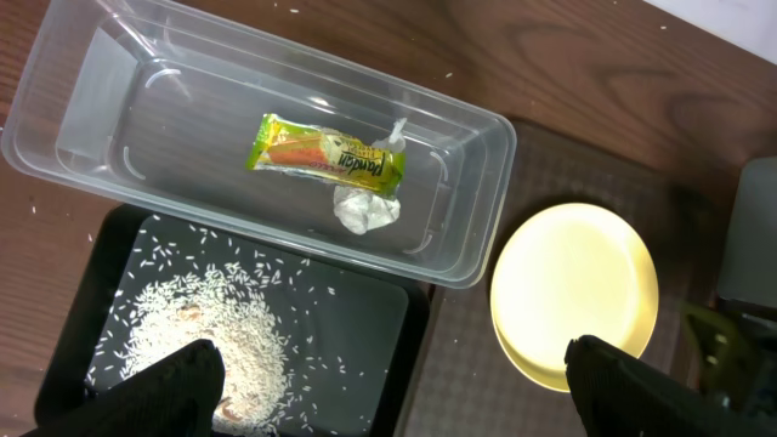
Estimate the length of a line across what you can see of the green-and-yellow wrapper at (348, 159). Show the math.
Actual span ≈ 13.3 cm
Opposite edges: (255, 140), (403, 171)
Apparent span = √((403 - 255)² + (171 - 140)²) = 151 px
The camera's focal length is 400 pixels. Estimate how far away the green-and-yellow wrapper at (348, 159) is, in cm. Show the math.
Depth = focal length · actual span / apparent span = 400 · 13.3 / 151 = 35.2 cm
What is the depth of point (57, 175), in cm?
26.1
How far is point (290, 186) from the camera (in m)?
0.364
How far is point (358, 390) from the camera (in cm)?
36.8
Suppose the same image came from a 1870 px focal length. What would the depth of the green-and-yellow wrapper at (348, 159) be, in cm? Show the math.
Depth = focal length · actual span / apparent span = 1870 · 13.3 / 151 = 164.7 cm
